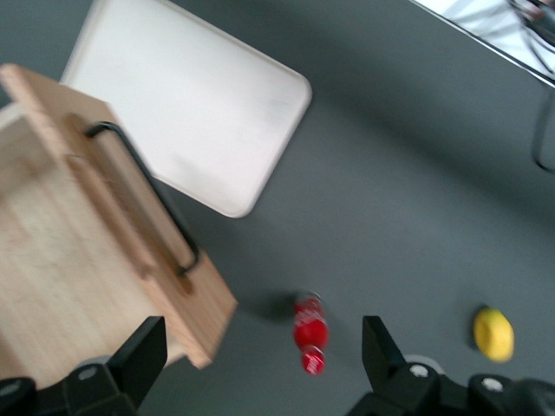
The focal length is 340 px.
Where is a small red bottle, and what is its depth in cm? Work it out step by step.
Location: (310, 334)
Edge pixels: (293, 333), (328, 333)
Span in pixels = 328 - 293 = 35 px
True span ≈ 5.1 cm
Depth = focal length * true span / span in pixels = 340 * 5.1 / 35 = 49.5 cm
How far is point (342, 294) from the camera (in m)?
0.606
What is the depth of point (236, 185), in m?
0.585
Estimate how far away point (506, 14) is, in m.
0.533
